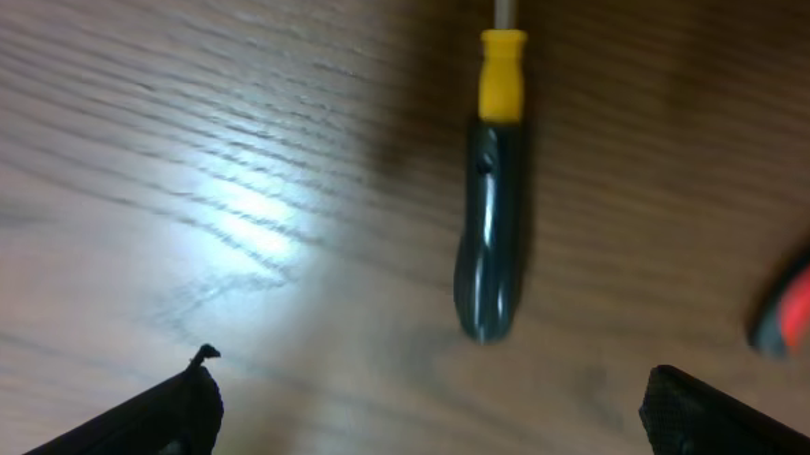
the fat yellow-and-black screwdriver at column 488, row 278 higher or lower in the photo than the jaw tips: Higher.
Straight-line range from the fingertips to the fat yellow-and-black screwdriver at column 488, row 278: 54 millimetres.
